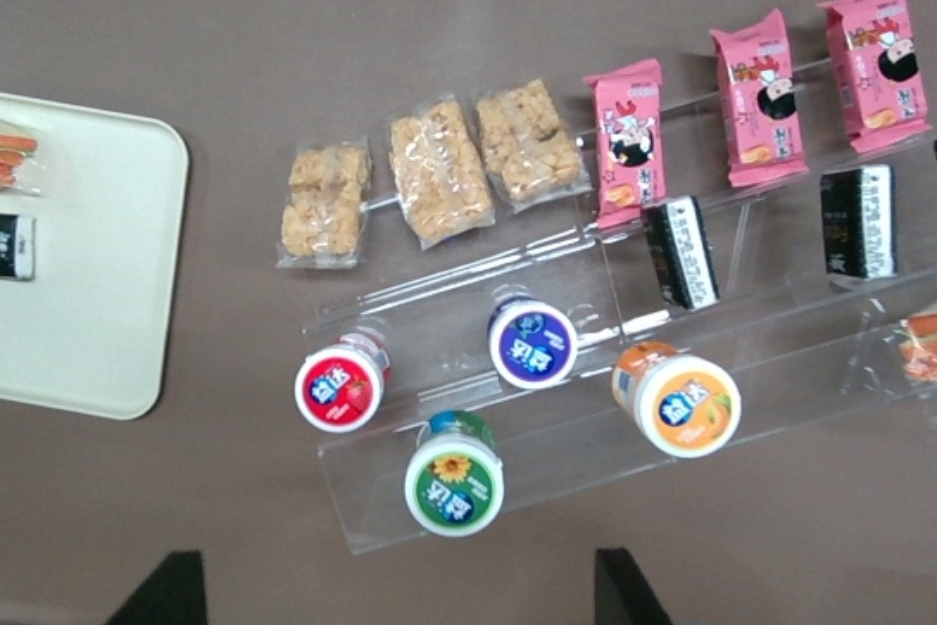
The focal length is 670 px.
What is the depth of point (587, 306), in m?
0.582
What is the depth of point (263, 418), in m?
0.602
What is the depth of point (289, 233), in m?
0.532
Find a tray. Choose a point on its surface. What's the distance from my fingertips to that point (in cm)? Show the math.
Where the fingertips would meet: pixel (405, 556), depth ≈ 15.5 cm
Tray: pixel (73, 339), depth ≈ 59.4 cm
Forward = object depth − fingertip depth = 59.4 − 15.5 = 43.9 cm
Right of the fingertips ≈ -32.7 cm
Down from the fingertips ≈ -4.3 cm
Distance = √(forward² + right² + down²) = √(43.9² + (-32.7)² + (-4.3)²) = 54.9 cm
